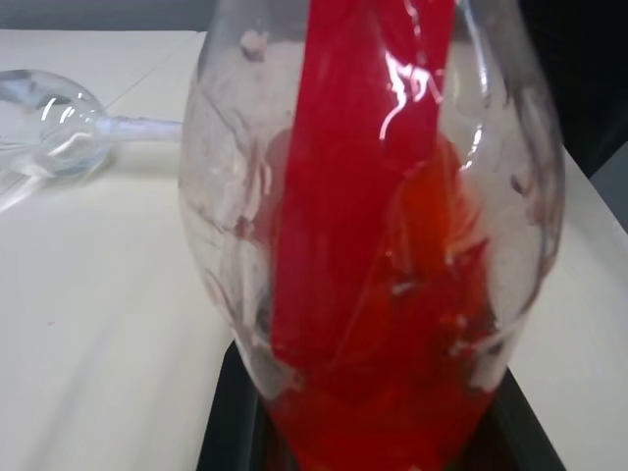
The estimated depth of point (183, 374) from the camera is 15.9 centimeters.
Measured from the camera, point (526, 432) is 6.1 centimeters away.
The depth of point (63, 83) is 23.1 centimeters.
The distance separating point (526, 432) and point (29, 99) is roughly 28.4 centimeters.
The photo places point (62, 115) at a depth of 23.0 centimeters.
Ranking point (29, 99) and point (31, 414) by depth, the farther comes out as point (29, 99).
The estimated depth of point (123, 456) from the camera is 13.7 centimeters.
